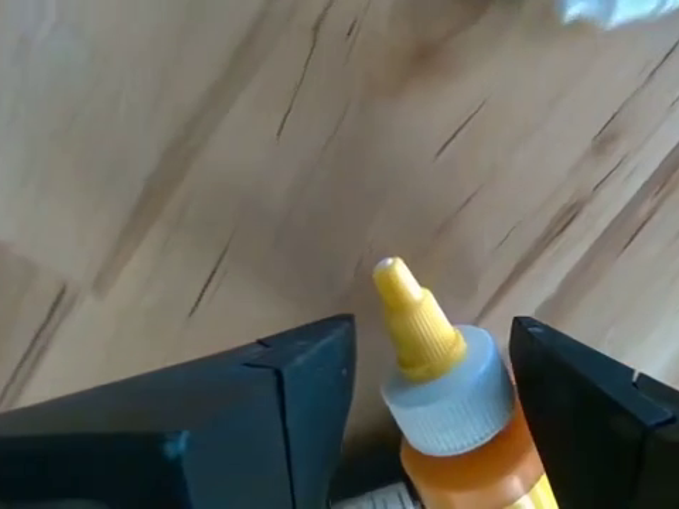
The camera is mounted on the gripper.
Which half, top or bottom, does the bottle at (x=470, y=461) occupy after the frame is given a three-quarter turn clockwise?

top

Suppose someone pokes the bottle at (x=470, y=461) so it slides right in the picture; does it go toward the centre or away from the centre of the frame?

away from the centre

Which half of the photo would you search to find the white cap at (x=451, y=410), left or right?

right

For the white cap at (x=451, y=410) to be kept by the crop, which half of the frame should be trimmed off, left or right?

left

